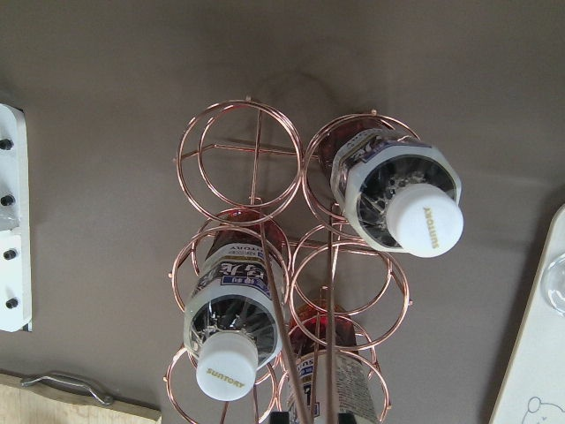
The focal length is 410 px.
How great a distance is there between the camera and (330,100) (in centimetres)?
37.9

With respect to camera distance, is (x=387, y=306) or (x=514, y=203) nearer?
(x=514, y=203)

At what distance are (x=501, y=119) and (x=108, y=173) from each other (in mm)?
383

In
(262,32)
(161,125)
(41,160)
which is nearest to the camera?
(262,32)

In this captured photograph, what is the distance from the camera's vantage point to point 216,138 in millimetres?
402

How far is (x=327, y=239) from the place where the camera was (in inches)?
16.04

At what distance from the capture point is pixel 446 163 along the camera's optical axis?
216 mm

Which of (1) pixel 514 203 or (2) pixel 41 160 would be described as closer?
(1) pixel 514 203

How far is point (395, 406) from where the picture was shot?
0.447 metres

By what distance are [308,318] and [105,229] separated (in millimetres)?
236

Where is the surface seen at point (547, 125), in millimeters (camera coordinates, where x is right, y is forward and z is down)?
(233, 359, -78)

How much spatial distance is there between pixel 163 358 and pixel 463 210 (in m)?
0.360

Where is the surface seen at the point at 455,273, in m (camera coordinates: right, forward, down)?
(0.170, 0.403, 0.058)

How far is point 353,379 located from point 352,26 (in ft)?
0.974

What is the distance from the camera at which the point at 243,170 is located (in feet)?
1.333

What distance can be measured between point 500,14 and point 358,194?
0.811ft

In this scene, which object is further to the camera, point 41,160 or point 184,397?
point 184,397

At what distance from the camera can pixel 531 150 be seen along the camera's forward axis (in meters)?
0.366

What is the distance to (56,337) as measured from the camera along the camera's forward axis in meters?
0.487

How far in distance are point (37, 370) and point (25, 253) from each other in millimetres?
156

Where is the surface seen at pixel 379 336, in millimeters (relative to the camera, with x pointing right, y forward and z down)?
(101, 430, 127)

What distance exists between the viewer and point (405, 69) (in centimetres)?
36.4

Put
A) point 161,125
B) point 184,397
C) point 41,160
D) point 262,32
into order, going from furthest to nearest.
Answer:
point 184,397 → point 41,160 → point 161,125 → point 262,32
